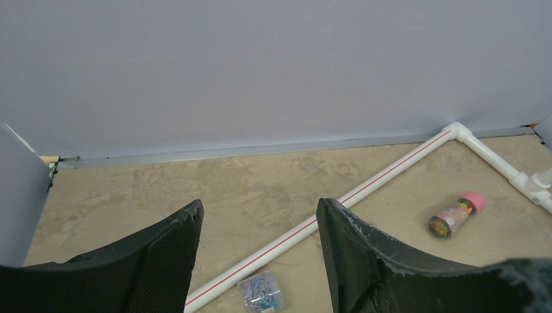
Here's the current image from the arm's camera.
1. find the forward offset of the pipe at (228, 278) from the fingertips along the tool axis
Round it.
Close to 3 inches.
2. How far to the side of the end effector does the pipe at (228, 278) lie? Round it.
Around 3 inches left.
